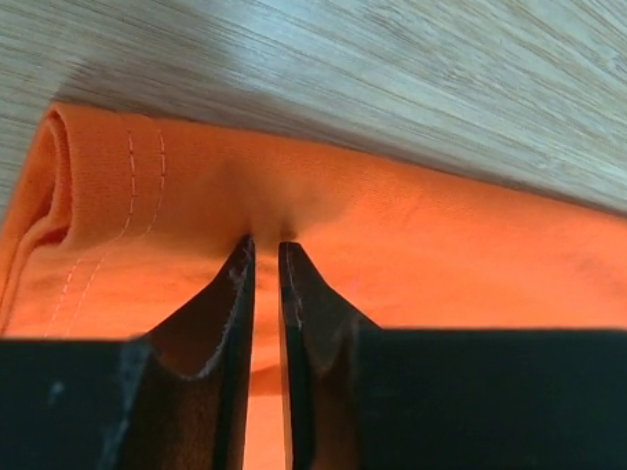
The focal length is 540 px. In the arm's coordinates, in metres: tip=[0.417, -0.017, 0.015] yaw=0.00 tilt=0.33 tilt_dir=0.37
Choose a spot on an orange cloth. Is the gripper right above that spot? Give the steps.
Orange cloth: pixel (131, 206)
Spot straight below the gripper: (266, 241)
Gap right in the picture ≈ -0.033 m
Gap up in the picture ≈ 0.031 m
Picture right, in the arm's axes = (cos(yaw), sin(yaw)) = (cos(0.00), sin(0.00)) = (1.000, 0.000)
Picture up, in the arm's axes = (-sin(yaw), cos(yaw)) = (0.000, 1.000)
Move = gap right · picture right + gap up · picture up = -0.033 · (1.000, 0.000) + 0.031 · (0.000, 1.000) = (-0.033, 0.031) m
New position = tip + move = (0.417, -0.017) + (-0.033, 0.031) = (0.384, 0.014) m
Distance to move = √((-0.033)² + 0.031²) = 0.045 m
Lined up (within 0.02 m)? 0.045 ≥ 0.02, so no
